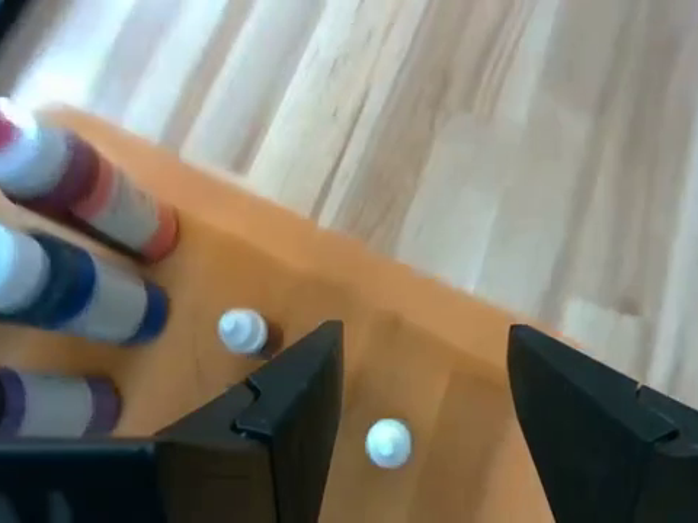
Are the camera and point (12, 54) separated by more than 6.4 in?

Yes

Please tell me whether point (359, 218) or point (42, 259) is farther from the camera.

Point (359, 218)

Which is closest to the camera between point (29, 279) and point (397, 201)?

Point (29, 279)

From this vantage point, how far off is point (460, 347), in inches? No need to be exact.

9 in

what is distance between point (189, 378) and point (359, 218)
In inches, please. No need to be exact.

5 in

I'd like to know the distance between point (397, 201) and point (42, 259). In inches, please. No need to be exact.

6 in

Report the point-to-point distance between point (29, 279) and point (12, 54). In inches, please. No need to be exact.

9 in

